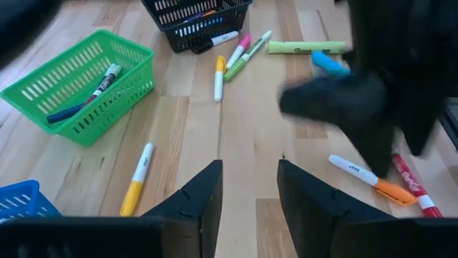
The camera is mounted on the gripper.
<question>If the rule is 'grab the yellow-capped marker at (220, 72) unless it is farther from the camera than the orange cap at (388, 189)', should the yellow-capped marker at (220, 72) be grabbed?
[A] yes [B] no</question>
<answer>[B] no</answer>
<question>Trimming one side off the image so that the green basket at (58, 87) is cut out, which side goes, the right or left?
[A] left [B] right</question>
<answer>[A] left</answer>
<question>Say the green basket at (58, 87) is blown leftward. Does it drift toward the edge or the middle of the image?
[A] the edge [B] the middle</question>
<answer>[A] the edge</answer>
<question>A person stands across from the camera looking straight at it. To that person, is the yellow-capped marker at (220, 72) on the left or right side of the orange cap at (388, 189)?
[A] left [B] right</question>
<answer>[B] right</answer>
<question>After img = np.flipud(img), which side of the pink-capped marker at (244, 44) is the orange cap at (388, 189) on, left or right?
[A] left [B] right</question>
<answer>[B] right</answer>
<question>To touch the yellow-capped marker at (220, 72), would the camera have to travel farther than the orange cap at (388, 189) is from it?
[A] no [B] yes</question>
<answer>[B] yes</answer>
